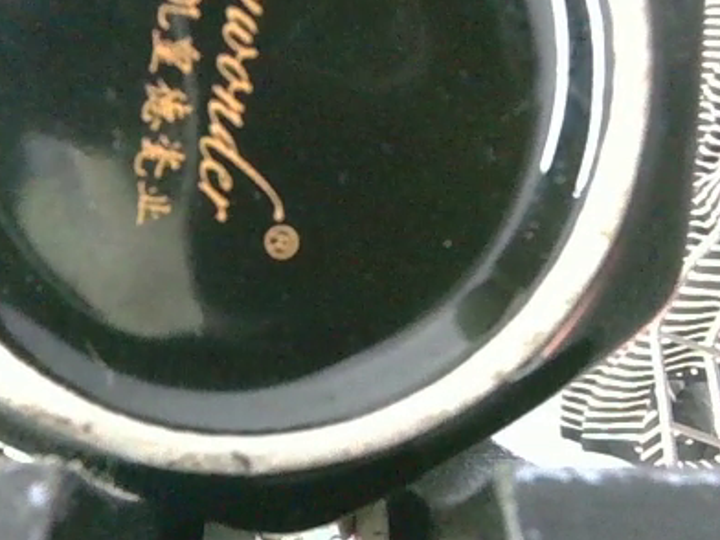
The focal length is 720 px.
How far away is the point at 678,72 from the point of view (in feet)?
0.219

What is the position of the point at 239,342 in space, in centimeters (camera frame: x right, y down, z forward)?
(-1.2, 0.7, 7.0)

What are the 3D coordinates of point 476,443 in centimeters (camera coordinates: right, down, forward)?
(1.1, 1.7, 7.2)

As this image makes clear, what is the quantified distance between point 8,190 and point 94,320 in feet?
0.050

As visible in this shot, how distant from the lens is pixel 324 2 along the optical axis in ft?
0.226

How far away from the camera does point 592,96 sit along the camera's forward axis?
0.068 metres

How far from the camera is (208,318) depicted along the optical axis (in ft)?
0.228

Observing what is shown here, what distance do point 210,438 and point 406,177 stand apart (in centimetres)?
3.2

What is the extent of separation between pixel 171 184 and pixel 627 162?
4.3 centimetres

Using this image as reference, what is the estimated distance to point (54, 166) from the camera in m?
0.068

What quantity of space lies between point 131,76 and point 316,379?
34 millimetres

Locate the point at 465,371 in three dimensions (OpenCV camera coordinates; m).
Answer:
(0.010, 0.010, 0.069)

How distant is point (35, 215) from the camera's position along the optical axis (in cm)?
6.8

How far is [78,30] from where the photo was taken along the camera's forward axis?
66 mm

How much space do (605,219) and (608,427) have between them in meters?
0.530

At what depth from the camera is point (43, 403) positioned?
65 millimetres

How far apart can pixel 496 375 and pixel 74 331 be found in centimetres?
4.1

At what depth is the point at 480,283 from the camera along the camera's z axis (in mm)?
71
